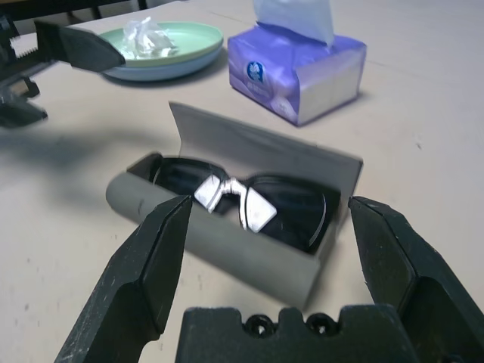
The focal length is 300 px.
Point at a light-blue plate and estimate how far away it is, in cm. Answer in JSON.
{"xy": [170, 71], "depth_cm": 36.6}
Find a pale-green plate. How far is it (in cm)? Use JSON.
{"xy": [195, 39], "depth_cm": 46.7}
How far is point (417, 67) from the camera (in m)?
0.407
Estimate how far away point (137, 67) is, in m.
0.356
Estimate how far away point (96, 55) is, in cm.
22.6
